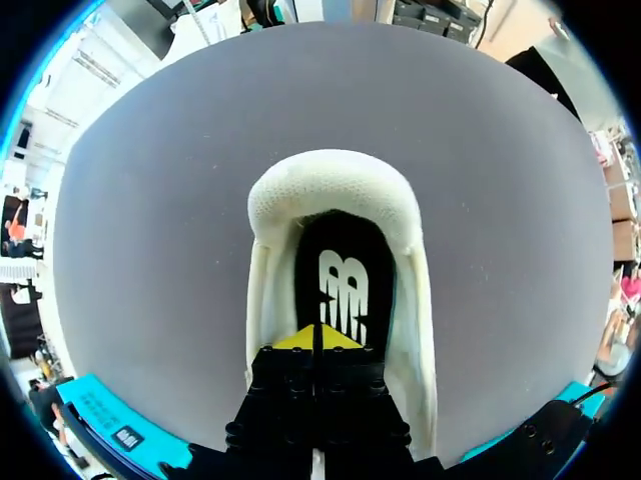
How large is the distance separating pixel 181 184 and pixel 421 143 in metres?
0.235

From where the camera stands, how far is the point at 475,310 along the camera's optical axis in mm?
147

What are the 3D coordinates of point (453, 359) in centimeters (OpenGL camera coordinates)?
(12.4, -10.6, -14.6)

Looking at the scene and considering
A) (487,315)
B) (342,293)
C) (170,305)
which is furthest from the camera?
(170,305)

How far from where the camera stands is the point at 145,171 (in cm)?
18.6

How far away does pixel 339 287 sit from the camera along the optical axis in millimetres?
115

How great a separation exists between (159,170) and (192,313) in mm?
165

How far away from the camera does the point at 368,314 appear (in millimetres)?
114

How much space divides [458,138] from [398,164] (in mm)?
80

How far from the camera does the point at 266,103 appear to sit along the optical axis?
6.88 inches

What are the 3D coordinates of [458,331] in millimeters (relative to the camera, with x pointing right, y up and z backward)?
(124, -77, -148)

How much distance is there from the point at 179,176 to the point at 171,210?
1.45 inches

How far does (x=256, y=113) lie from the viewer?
6.89 inches

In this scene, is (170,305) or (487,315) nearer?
(487,315)

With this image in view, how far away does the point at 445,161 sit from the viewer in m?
0.157

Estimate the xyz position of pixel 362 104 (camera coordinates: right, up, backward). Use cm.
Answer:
(4.1, 13.3, -16.6)

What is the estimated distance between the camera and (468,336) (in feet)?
0.479

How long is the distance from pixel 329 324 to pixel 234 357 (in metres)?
0.112

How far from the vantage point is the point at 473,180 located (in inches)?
6.03

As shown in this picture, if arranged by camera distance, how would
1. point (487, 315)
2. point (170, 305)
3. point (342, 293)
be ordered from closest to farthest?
point (342, 293)
point (487, 315)
point (170, 305)

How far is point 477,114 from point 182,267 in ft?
1.165

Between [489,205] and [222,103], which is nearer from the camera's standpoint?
[489,205]

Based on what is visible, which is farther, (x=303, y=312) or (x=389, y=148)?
(x=389, y=148)
